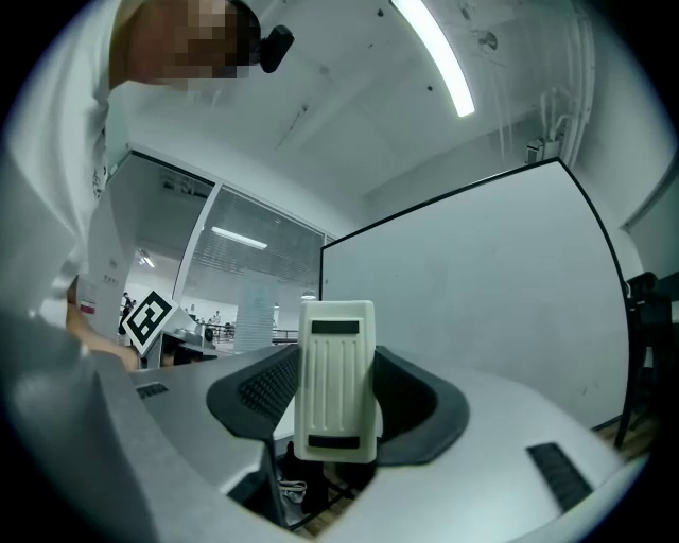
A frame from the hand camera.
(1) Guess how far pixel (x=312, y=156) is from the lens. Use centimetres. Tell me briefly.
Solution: Around 215.0 centimeters.
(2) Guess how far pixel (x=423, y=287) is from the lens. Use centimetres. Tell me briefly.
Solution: 50.7 centimeters or so.
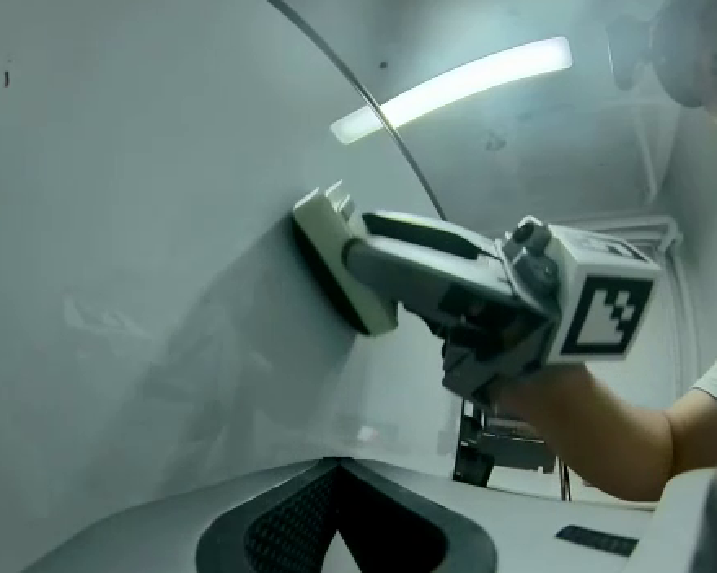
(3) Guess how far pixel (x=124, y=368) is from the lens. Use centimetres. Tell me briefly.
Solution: Around 7.1 centimeters.
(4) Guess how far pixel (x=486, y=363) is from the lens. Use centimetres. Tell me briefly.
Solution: 14.1 centimeters or so.
